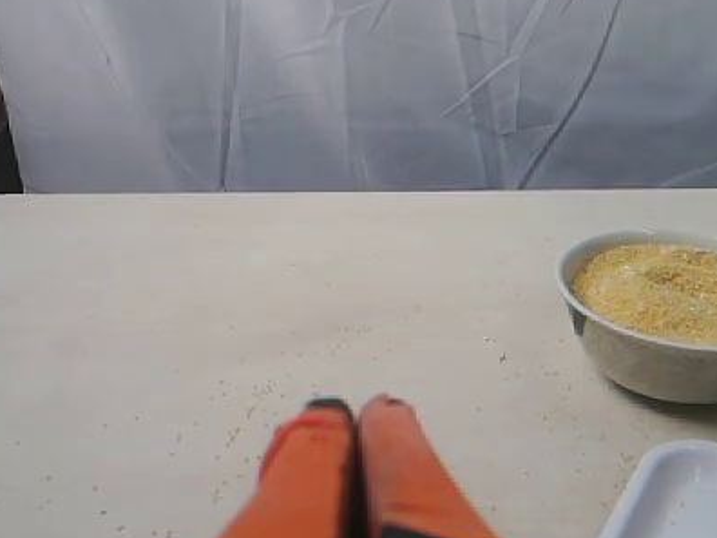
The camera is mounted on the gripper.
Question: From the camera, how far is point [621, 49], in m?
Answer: Its depth is about 0.780 m.

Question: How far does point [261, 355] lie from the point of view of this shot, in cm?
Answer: Roughly 52.7 cm.

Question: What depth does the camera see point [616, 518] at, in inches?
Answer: About 15.6 in.

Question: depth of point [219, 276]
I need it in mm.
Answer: 617 mm.

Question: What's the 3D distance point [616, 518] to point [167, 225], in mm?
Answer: I get 423 mm.

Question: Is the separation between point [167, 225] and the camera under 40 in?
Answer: yes

